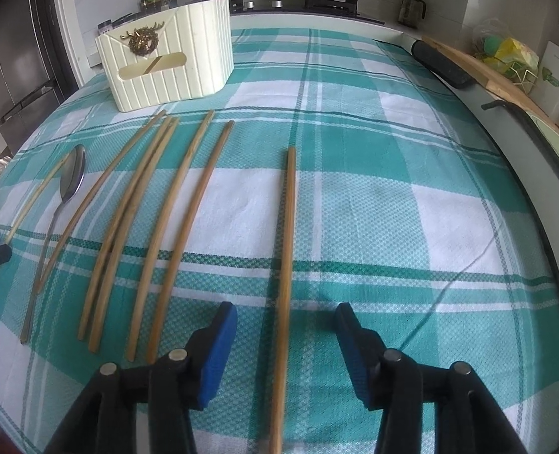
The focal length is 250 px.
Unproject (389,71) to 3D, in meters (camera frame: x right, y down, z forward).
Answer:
(0.192, -0.282, 0.342)

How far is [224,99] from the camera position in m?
0.26

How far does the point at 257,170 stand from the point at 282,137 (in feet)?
0.16

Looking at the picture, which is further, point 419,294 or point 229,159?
point 229,159

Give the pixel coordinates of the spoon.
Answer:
(70, 174)

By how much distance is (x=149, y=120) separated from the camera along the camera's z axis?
0.24 m

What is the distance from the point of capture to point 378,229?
15.1cm

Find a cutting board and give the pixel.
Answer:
[484,70]

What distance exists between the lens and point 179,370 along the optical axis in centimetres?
6.2

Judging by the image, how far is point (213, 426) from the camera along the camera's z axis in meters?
0.09

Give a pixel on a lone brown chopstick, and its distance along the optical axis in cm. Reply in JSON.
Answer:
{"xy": [286, 245], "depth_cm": 14.5}

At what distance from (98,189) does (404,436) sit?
0.831 ft

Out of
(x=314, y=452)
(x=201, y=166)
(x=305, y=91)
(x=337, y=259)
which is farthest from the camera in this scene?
(x=305, y=91)

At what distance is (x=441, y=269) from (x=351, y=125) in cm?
15.9

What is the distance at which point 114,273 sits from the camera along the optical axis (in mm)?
132

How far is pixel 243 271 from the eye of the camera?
13.7cm

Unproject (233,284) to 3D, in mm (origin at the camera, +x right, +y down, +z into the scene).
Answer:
(-25, 32, 132)

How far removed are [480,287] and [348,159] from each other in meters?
0.14

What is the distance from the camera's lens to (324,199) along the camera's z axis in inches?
6.53

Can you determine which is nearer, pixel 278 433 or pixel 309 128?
pixel 278 433
